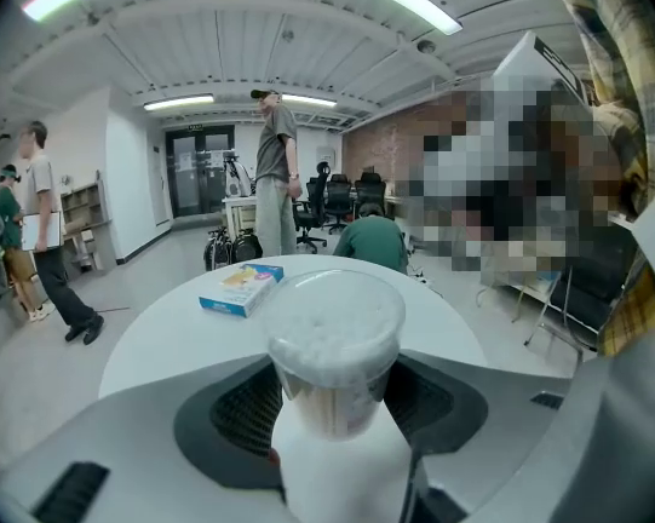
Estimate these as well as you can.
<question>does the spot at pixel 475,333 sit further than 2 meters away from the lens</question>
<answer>nope</answer>
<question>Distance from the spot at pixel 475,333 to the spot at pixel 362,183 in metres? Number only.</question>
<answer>2.67</answer>
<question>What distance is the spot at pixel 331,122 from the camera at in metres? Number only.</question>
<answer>4.30</answer>
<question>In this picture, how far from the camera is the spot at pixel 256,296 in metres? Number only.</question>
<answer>0.26</answer>
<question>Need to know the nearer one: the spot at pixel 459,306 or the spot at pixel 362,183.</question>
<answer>spot at pixel 459,306</answer>
